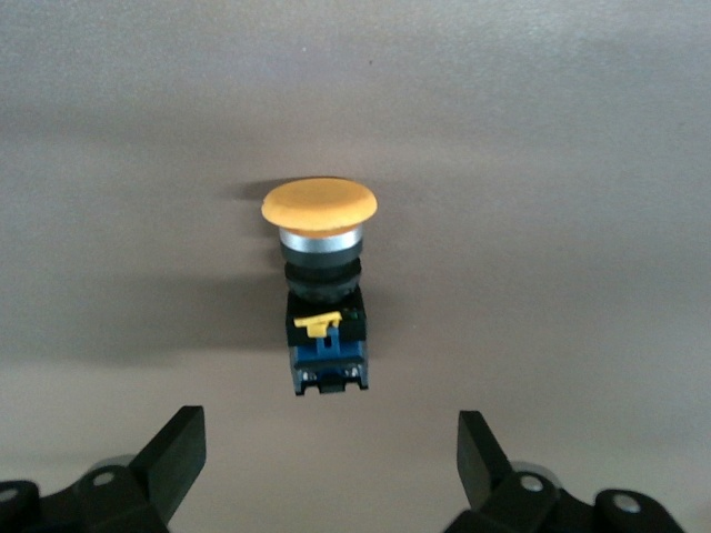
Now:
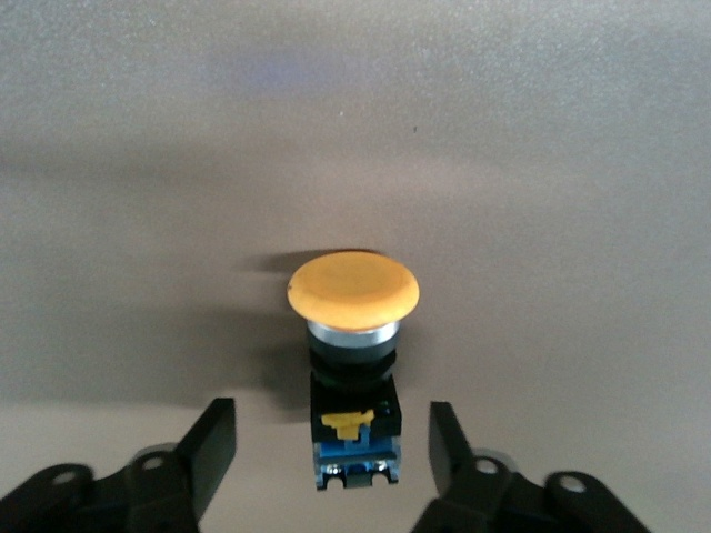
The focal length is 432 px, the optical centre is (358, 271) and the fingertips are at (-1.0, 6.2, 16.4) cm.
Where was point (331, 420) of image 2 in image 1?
[302, 320]
